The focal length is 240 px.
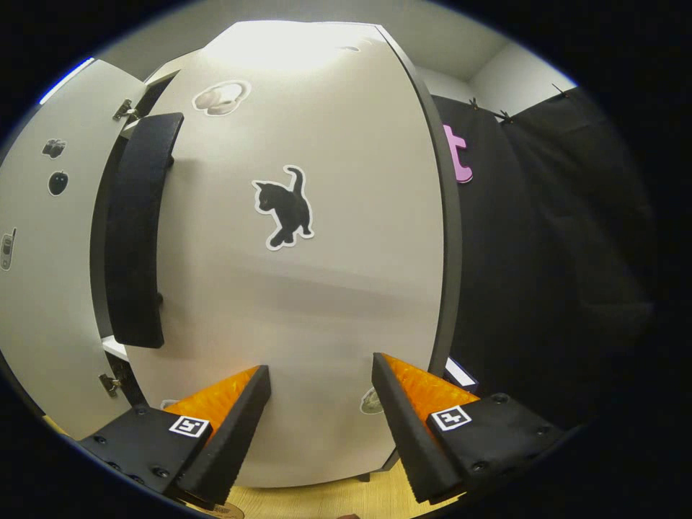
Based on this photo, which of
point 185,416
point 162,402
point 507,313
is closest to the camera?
point 185,416

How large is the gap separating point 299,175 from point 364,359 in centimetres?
16.0

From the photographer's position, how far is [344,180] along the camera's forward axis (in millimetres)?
155

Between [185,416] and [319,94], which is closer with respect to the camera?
[185,416]

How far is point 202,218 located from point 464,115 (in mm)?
1280

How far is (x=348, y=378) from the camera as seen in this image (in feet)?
0.528

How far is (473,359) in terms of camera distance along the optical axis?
79.2cm

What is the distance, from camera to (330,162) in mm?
151

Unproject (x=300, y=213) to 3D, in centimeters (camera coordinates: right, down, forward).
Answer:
(-2.9, -3.4, 14.5)

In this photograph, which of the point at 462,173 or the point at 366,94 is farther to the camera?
the point at 462,173

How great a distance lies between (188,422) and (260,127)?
20.3 cm

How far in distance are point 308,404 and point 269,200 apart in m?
0.179

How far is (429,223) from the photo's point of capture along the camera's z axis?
0.583ft

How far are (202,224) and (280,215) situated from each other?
0.051 m

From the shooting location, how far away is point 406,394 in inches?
3.82

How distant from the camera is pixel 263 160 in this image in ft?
0.447

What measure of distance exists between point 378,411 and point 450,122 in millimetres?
1271

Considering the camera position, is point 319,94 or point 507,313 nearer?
point 319,94

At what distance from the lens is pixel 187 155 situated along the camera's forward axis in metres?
0.119

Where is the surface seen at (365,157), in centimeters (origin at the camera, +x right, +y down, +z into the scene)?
(1.7, -8.7, 16.0)

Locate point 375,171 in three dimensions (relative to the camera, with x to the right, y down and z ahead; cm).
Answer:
(2.4, -7.4, 16.2)

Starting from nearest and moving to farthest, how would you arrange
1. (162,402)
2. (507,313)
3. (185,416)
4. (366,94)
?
(185,416) < (162,402) < (366,94) < (507,313)

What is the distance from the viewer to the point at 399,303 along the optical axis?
17.0 cm
